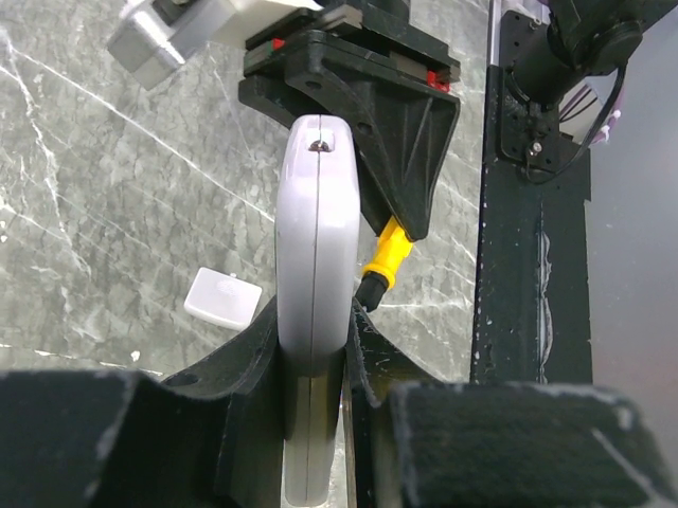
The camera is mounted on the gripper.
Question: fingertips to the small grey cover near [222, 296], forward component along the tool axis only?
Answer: 9 cm.

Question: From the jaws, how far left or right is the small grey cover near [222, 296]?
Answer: 8 cm to the left.

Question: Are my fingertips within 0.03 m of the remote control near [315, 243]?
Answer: No.

